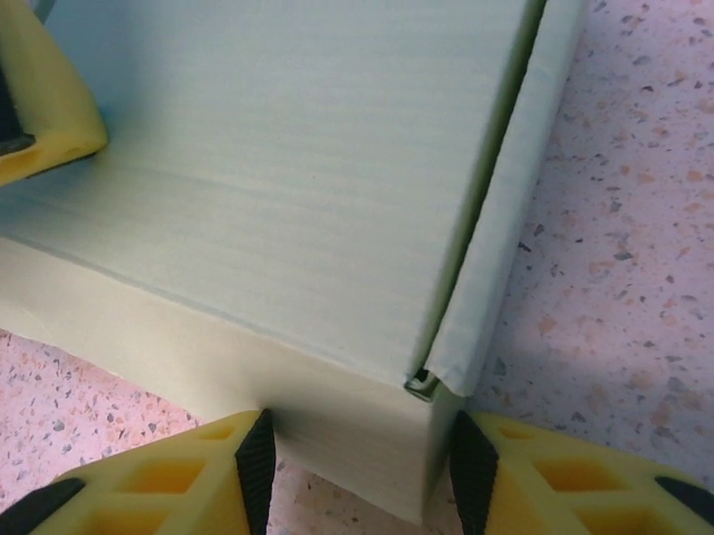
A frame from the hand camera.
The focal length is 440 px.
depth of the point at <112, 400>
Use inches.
Around 5.1 inches.

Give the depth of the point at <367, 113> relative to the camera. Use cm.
Around 8.0 centimetres.

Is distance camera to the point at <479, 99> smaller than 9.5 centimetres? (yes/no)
Yes.

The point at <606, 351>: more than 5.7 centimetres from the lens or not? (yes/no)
Yes.

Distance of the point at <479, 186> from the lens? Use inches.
Around 2.8 inches.

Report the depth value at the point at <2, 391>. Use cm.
Around 14.7 centimetres.

